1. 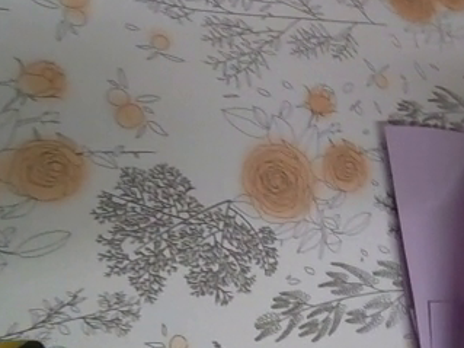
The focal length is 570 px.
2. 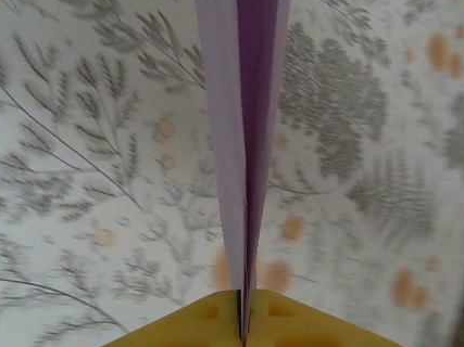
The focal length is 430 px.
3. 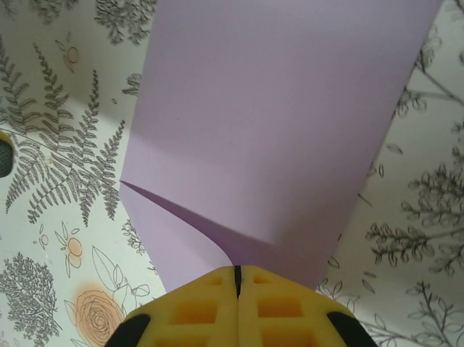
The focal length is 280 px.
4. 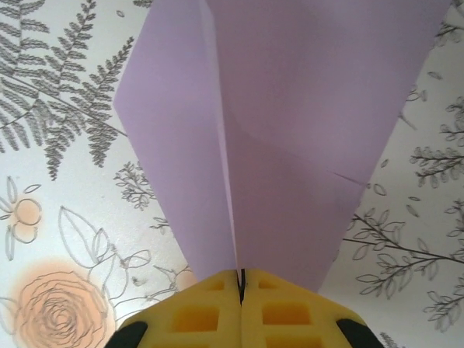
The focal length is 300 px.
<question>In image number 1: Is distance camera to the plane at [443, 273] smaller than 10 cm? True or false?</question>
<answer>false</answer>
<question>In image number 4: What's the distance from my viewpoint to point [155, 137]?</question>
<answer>That's 11.4 cm.</answer>
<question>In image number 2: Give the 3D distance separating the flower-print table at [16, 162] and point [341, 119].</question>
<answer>~23.8 cm</answer>
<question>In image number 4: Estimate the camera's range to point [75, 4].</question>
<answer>Around 11.3 cm.</answer>
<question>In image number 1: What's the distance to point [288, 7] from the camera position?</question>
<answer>31.8 cm from the camera.</answer>
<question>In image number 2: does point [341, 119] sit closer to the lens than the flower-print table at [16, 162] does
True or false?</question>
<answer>false</answer>
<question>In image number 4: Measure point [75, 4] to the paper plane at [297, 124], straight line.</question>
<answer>Around 9.5 cm.</answer>
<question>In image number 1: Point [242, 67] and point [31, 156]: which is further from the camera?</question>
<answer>Point [242, 67] lies farther out.</answer>
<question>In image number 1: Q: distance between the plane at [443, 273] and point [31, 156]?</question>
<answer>Around 21.8 cm, point to point.</answer>
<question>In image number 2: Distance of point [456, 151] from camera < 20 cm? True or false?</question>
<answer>false</answer>
